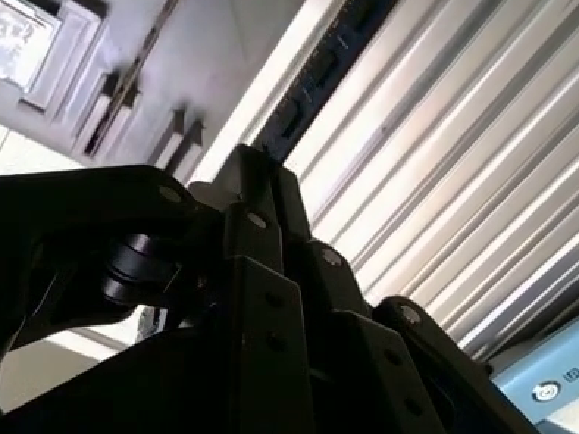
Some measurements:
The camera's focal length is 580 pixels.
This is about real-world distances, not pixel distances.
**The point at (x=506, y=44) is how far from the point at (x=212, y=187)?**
Roughly 209 millimeters.

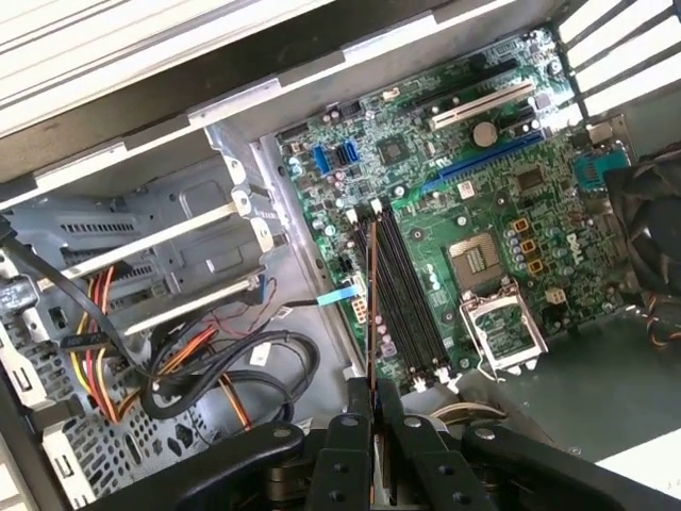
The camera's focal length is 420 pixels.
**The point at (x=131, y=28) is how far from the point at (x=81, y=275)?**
Roughly 239 millimeters.

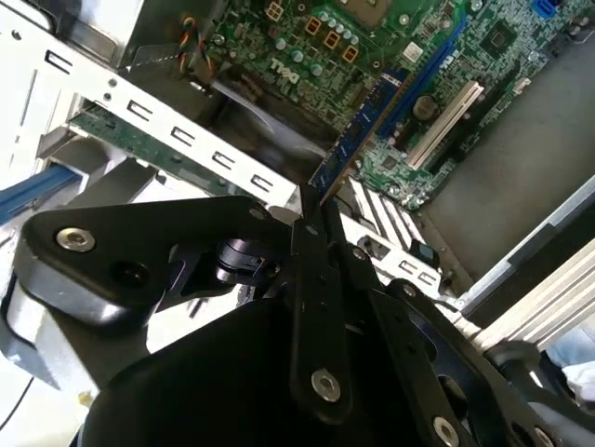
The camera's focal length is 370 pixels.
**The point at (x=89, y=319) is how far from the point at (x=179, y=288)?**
Roughly 27 millimeters.

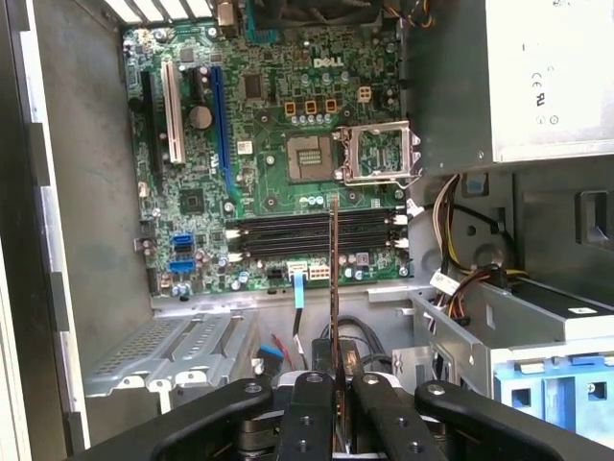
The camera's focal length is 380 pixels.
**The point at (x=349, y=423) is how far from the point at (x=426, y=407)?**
Roughly 25 millimeters.

